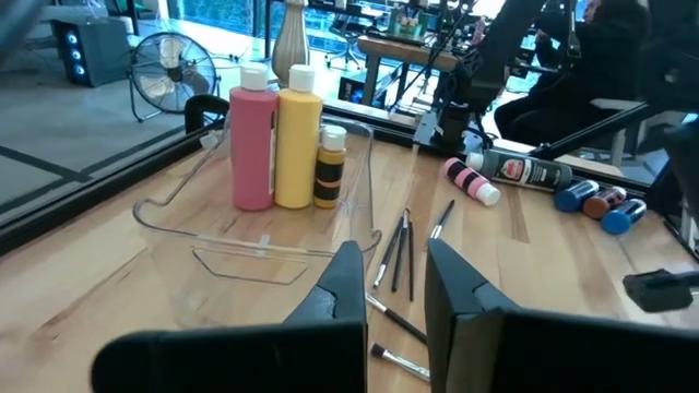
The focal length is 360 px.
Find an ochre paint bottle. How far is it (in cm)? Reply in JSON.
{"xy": [333, 134], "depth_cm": 40.7}
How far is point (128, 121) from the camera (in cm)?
259.2
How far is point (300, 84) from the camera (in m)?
0.37
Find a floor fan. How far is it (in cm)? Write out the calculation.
Pixel: (173, 75)
Opposite edges: (130, 81), (213, 63)
Size in the image = sqrt((213 - 130)^2 + (81 - 63)^2) = 85 px
True size ≈ 60.4 cm
Depth = focal length * true size / size in the image = 360 * 60.4 / 85 = 255.8 cm
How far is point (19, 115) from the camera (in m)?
2.42
